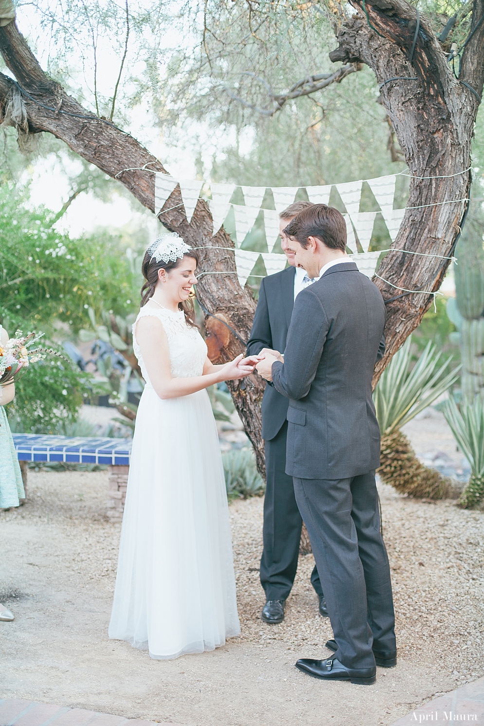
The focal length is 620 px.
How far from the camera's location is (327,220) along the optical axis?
2479 mm

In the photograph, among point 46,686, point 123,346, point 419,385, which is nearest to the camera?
point 46,686

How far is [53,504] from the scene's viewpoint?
18.4 feet

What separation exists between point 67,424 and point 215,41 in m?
4.26

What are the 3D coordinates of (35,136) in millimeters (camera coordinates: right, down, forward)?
(-1396, -1532, 4211)

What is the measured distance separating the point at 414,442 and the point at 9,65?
24.1 ft

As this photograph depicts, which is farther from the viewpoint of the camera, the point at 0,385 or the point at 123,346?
the point at 123,346

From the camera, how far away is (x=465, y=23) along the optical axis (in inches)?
146

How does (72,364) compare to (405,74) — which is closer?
(405,74)

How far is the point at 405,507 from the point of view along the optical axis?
5.55m

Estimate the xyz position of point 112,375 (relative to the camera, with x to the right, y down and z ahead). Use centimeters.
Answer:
(-166, 17, 798)

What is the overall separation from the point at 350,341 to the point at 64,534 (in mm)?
3284

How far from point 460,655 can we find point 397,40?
3120mm

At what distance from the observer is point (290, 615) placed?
333 cm

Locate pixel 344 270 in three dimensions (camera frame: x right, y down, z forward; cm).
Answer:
(41, -37, 249)

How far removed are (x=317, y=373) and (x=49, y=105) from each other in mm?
2700

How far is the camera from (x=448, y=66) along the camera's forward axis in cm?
344

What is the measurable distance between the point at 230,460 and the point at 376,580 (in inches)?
143

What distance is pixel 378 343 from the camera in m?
2.55

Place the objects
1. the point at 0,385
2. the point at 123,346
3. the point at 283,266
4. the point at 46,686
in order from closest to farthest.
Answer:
the point at 46,686, the point at 0,385, the point at 283,266, the point at 123,346

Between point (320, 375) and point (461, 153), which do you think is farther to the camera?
point (461, 153)

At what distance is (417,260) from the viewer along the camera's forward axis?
140 inches

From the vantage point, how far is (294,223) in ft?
8.33
